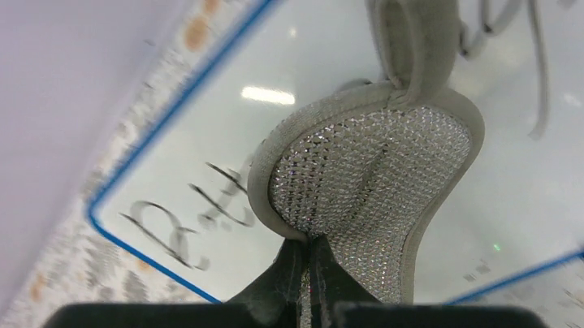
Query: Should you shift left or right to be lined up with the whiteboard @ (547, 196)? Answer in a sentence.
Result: With respect to the fingers, the whiteboard @ (547, 196) is located on the right.
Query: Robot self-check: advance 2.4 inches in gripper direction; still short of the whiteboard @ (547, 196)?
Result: no
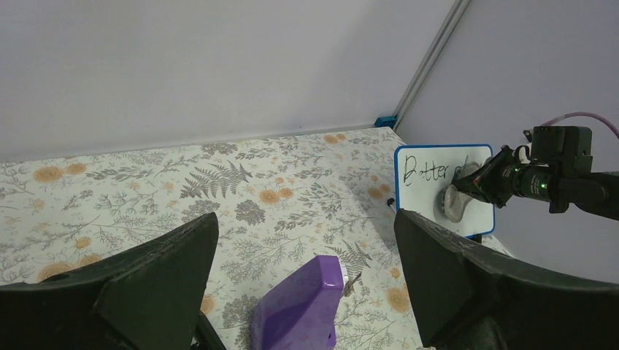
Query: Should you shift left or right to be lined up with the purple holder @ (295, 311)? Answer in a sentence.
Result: With respect to the fingers, the purple holder is located on the left.
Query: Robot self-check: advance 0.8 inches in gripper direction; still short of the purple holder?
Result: yes
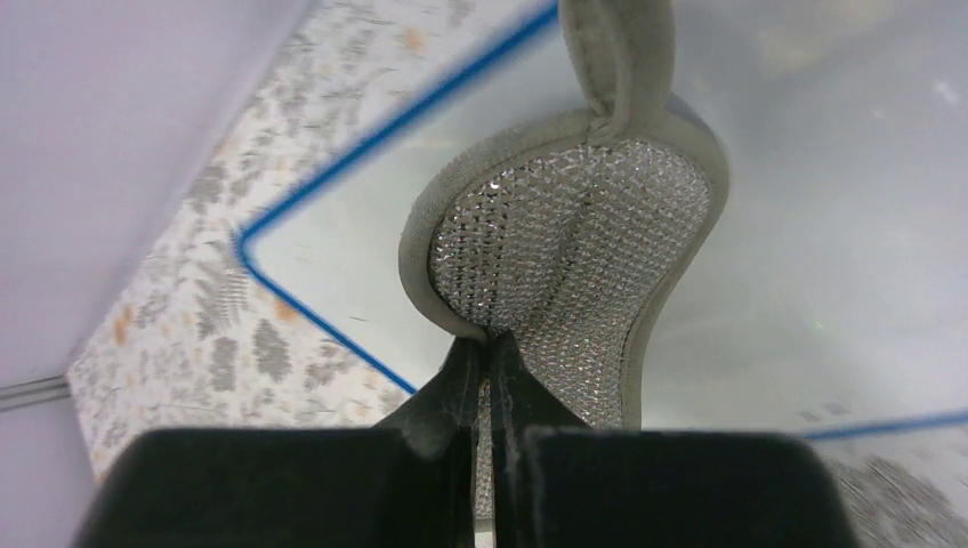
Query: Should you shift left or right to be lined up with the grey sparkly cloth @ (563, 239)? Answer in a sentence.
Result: With respect to the fingers, the grey sparkly cloth is located on the right.
